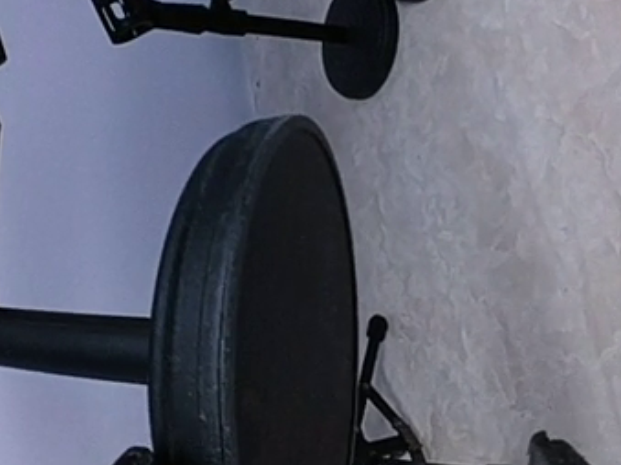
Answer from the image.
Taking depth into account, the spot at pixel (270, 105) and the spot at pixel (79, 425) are 42.8 centimeters apart.
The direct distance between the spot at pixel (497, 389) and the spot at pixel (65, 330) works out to 35.4 centimeters.
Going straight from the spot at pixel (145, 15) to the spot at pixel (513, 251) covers 32.4 centimeters.
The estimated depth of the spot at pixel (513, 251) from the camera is 41.2 centimeters.
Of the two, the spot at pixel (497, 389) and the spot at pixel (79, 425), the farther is the spot at pixel (79, 425).
